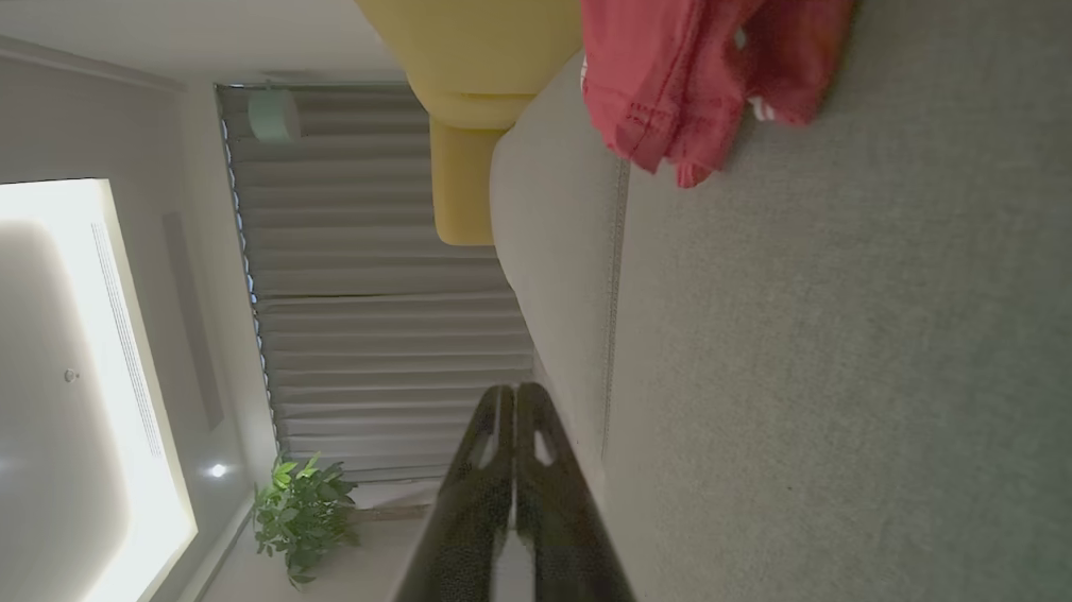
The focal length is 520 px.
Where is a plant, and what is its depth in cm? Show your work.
Location: (303, 503)
Edges: (258, 551), (343, 480)
Size in pixels = √((343 - 258)² + (551 - 480)²) = 111 px
Physical size ≈ 69.8 cm
Depth = focal length · physical size / size in pixels = 520 · 69.8 / 111 = 327.0 cm
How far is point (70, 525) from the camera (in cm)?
222.6
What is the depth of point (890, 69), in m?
0.14
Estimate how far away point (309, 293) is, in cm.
375.5
